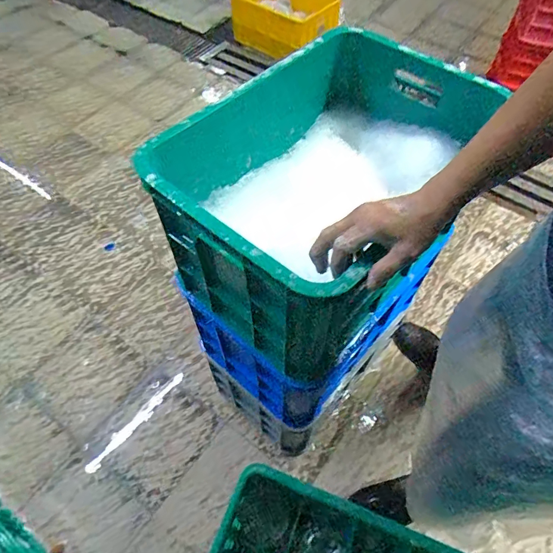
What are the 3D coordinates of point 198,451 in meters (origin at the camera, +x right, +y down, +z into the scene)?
(-0.226, 0.504, 1.218)

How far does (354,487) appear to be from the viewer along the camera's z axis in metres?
1.164

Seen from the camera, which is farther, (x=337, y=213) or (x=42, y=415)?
(x=42, y=415)

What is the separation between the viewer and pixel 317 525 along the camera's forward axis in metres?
0.546

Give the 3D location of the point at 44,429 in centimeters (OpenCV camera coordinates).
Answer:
(-68.1, 44.9, 124.0)

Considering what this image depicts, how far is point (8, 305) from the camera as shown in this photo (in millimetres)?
1484

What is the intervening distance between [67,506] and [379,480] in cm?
84.5

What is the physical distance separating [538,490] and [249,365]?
1.672ft

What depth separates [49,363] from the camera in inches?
53.73

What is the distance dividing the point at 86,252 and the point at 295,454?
1075 millimetres

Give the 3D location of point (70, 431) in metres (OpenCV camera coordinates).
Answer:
(-0.603, 0.452, 1.234)

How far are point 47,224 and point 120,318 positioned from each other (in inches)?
22.18

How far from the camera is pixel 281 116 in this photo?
80.9 centimetres

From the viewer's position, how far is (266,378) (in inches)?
32.90

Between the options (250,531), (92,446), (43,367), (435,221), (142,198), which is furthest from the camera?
(142,198)

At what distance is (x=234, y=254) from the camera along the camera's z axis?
51.7cm

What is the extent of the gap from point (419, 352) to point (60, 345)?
1.188 m

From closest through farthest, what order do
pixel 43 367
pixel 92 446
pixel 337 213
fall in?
1. pixel 337 213
2. pixel 92 446
3. pixel 43 367

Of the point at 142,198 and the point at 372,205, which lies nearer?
the point at 372,205

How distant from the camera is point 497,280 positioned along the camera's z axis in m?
0.777

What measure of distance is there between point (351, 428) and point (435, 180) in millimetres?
963

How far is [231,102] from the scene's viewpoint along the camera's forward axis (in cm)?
69.2

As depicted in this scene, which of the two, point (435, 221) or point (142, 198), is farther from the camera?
point (142, 198)
